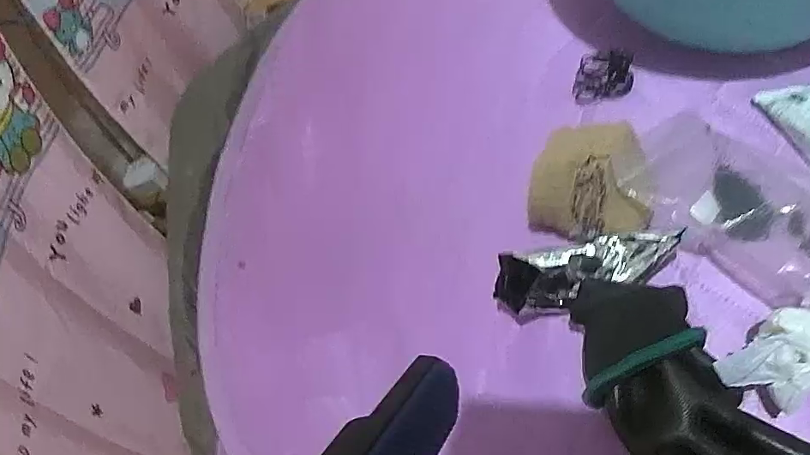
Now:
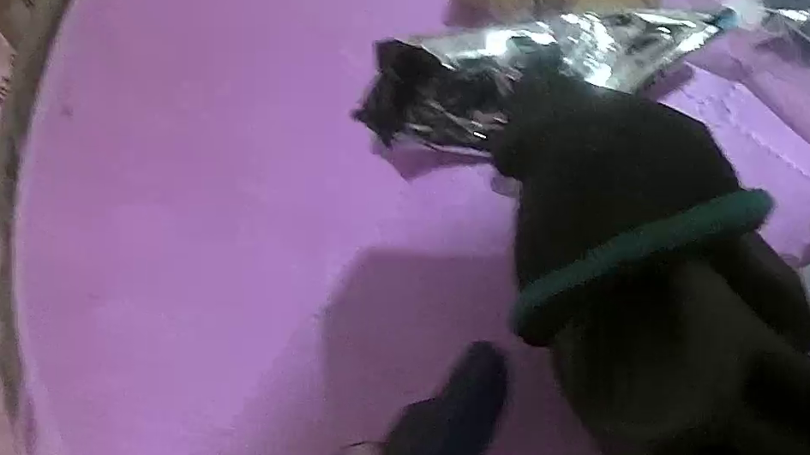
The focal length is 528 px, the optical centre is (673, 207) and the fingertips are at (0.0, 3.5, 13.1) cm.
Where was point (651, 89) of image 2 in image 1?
[653, 266]
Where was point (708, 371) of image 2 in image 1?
[678, 413]
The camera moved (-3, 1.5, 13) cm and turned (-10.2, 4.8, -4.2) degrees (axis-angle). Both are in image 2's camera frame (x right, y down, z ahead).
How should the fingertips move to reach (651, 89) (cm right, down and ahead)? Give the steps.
In image 1: (653, 266)
Lens distortion: small
Without the rotation = (653, 266) rotated by (10.2, -4.8, 4.2) degrees = (608, 169)
Disparity in y = 169 - 89 = 80 px
Pixels from centre = 169 - 207 = -38 px
Depth = (focal length × move down - pixels from centre × move ahead) / disparity = (528 × 1.5 - (-38) × 13) / 80 = (792 - (-494)) / 80 = 1286 / 80 = 16.1 cm
Right of the camera = (x - centre x) × depth / focal length = (651 - 673) × 16.1 / 528 = -0.7 cm
Down from the camera = (y - centre y) × depth / focal length = (89 - 207) × 16.1 / 528 = -3.6 cm
From the fingertips = (right, down, depth) - fingertips = (-0.7, -3.6, 16.1) - (0.0, 3.5, 13.1) = (-0.7, -7.1, 3.0) cm
Would closing now pinch that exact spot? no
